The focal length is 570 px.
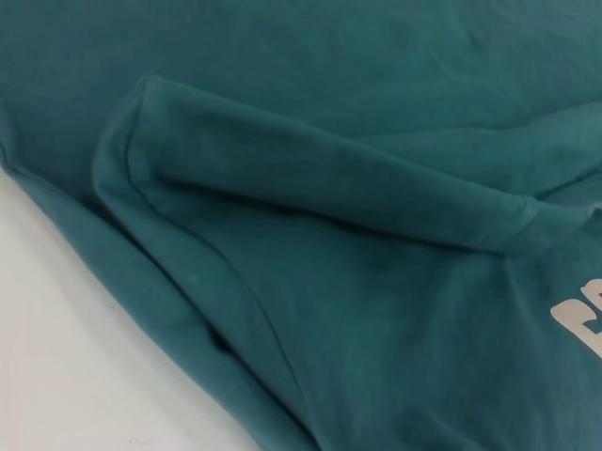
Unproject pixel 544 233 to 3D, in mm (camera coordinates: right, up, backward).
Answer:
(125, -2, -291)

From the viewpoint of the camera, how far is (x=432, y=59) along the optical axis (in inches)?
13.50

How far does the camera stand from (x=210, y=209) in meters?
0.242

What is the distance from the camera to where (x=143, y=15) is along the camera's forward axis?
287 mm

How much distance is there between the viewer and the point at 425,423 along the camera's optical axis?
0.220m

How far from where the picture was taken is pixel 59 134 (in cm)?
23.7

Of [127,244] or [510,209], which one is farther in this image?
[510,209]

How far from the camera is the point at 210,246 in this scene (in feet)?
0.762

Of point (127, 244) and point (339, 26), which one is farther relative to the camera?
point (339, 26)

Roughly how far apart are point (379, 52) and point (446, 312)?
0.161 metres

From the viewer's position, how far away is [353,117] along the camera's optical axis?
0.297 meters

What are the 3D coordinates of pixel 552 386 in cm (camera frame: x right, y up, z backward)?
(11.1, -6.8, -24.8)

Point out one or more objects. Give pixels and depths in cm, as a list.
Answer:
- shirt (357, 282): 24.5 cm

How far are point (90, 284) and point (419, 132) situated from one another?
7.24 inches

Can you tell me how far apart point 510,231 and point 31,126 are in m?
0.221

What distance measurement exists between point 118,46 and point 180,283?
125 millimetres

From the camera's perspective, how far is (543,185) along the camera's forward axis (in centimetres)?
31.8

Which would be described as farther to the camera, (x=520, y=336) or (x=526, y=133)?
(x=526, y=133)
